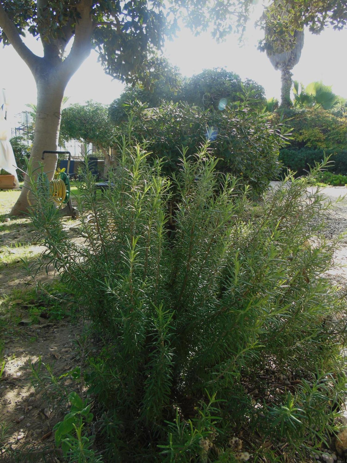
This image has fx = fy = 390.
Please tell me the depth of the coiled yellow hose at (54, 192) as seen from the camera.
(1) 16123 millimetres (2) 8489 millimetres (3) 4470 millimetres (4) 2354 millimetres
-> (3) 4470 millimetres
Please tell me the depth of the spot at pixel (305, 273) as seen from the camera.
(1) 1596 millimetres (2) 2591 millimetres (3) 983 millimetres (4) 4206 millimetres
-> (4) 4206 millimetres
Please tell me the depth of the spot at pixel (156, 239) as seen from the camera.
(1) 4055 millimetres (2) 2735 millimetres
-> (1) 4055 millimetres
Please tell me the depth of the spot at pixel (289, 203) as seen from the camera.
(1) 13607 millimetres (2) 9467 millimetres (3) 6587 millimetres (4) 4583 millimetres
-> (4) 4583 millimetres
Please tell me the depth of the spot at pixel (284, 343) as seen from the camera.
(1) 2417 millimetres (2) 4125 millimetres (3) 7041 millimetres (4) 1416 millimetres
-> (2) 4125 millimetres
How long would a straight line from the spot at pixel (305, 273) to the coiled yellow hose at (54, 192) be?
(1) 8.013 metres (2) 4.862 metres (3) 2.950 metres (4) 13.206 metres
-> (3) 2.950 metres
